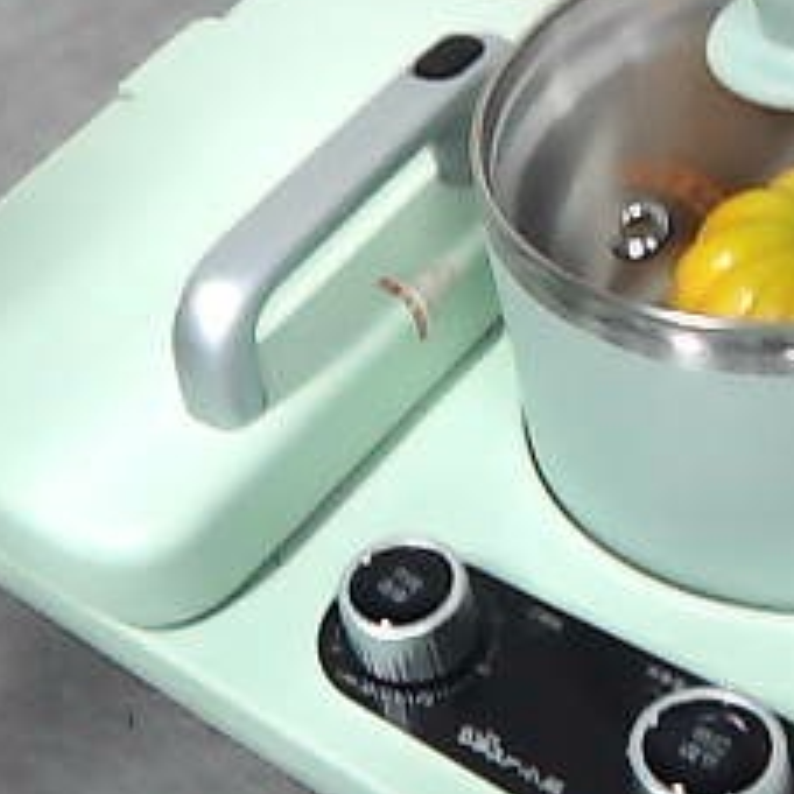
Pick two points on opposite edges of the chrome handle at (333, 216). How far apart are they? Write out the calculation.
True size: about 13.1 cm
Opposite edges: (183, 392), (486, 38)
Size in pixels = sqrt((486 - 183)^2 + (392 - 38)^2) = 466 px
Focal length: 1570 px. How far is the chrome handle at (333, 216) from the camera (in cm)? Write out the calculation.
Distance = focal length * true size / size in pixels = 1570 * 13.1 / 466 = 44.1 cm
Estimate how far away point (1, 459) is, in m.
0.450
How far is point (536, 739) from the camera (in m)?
0.378
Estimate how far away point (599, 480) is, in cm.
38.9
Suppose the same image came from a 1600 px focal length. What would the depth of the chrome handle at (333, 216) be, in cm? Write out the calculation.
Distance = focal length * true size / size in pixels = 1600 * 13.1 / 466 = 45.0 cm
